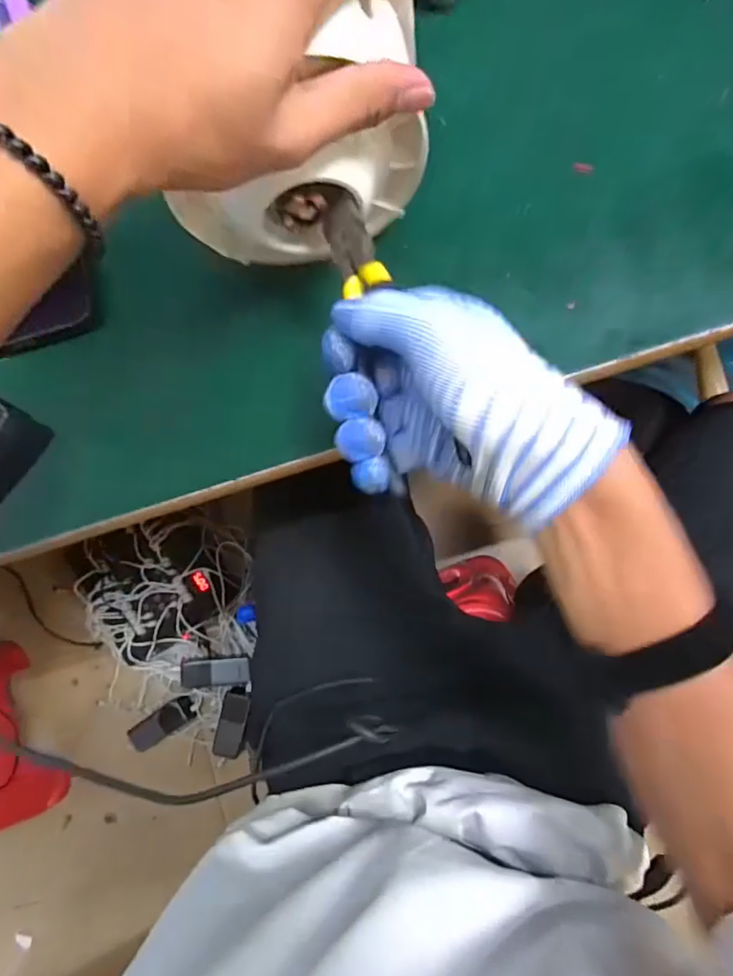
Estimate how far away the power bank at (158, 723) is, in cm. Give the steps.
Edge pixels: (130, 744), (194, 703)
Real size ≈ 16.5 cm
Size in pixels = √((194 - 130)² + (744 - 703)²) = 76 px
Focal length ≈ 520 px
Distance from the camera = focal length × real size / size in pixels = 520 × 16.5 / 76 = 112.9 cm
